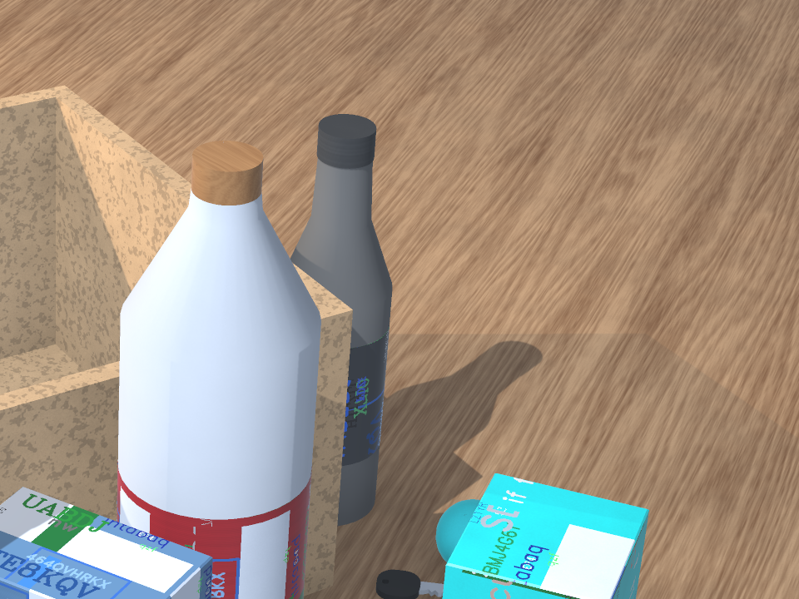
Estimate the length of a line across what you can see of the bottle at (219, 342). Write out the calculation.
Actual size ≈ 18.4 cm
Edges: (207, 554), (231, 141)
Size in the image = √((231 - 207)² + (554 - 141)²) = 414 px
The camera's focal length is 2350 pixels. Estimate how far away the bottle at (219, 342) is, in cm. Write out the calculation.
Depth = focal length · actual size / size in the image = 2350 · 18.4 / 414 = 104.4 cm
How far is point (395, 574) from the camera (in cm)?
126.1
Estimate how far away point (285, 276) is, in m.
1.009
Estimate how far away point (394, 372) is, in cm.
145.1
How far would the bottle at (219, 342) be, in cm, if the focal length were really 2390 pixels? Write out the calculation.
Depth = focal length · actual size / size in the image = 2390 · 18.4 / 414 = 106.2 cm
